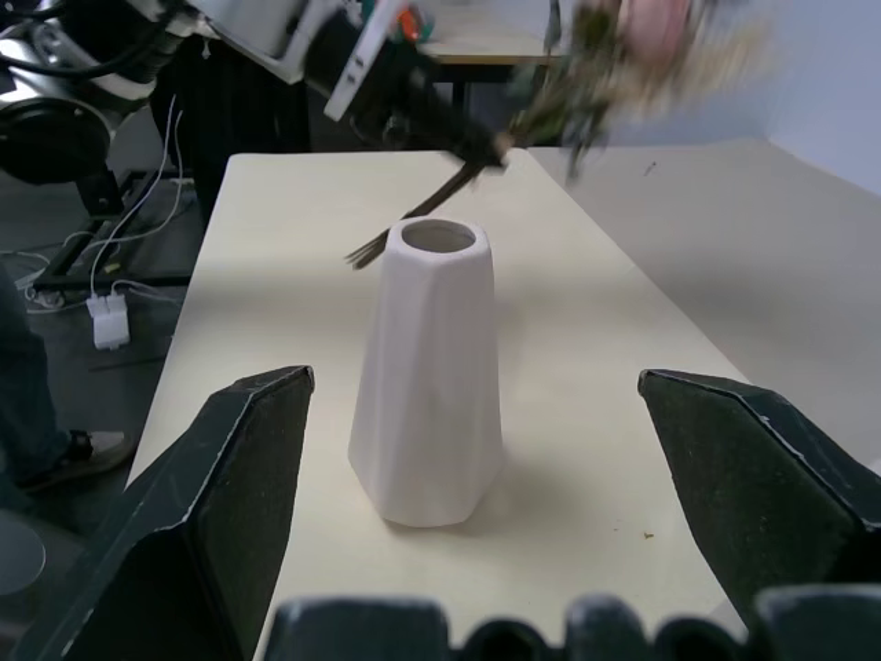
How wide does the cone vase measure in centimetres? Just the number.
6.0
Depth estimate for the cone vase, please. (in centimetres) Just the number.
21.9
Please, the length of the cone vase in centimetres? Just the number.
14.5
